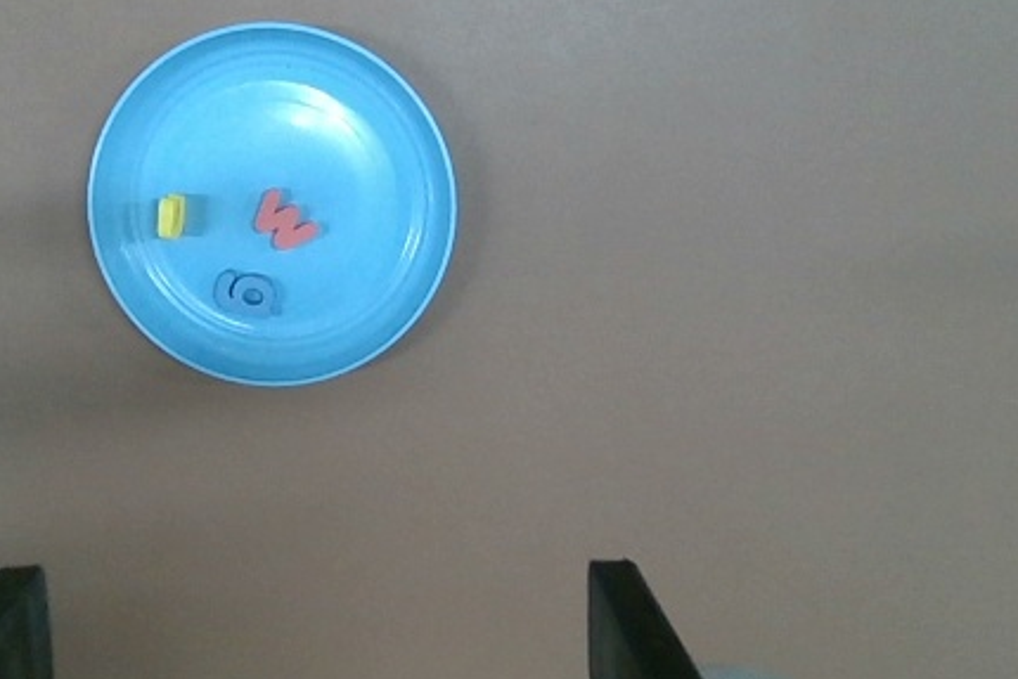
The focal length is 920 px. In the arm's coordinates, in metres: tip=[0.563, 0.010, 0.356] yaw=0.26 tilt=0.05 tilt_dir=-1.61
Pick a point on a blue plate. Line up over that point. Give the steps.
Blue plate: at (273, 180)
Spot straight below the gripper: (365, 244)
Gap right in the image ≈ -0.051 m
Gap up in the image ≈ 0.035 m
Image right, in the arm's axes = (cos(yaw), sin(yaw)) = (cos(0.26), sin(0.26)) = (0.966, 0.257)
Image up, in the arm's axes = (-sin(yaw), cos(yaw)) = (-0.257, 0.966)
Move = gap right * image right + gap up * image up = -0.051 * (0.966, 0.257) + 0.035 * (-0.257, 0.966) = (-0.058, 0.021) m
Goal = tip + move = (0.563, 0.010) + (-0.058, 0.021) = (0.505, 0.031) m
Distance to move = sqrt((-0.058)^2 + 0.021^2) = 0.062 m
Already lined up (within 0.02 m)? 0.062 >= 0.02, so no
